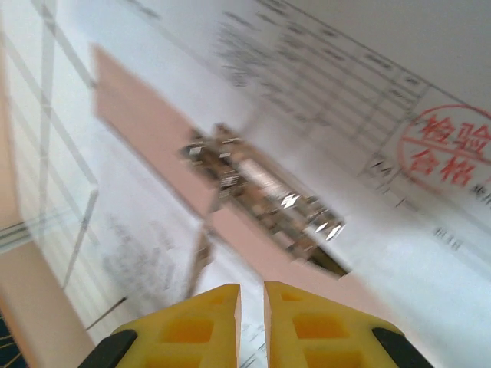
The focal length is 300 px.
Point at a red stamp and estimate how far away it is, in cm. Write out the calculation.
Position in the image: (443, 149)
Edge pixels: (444, 106), (444, 191)
Span in the image = 191 - 106 = 85 px
Physical span: about 2.4 cm
Depth = focal length * physical span / span in the image = 300 * 2.4 / 85 = 8.5 cm
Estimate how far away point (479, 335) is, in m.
0.096
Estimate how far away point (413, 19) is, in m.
0.078
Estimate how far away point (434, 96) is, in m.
0.081
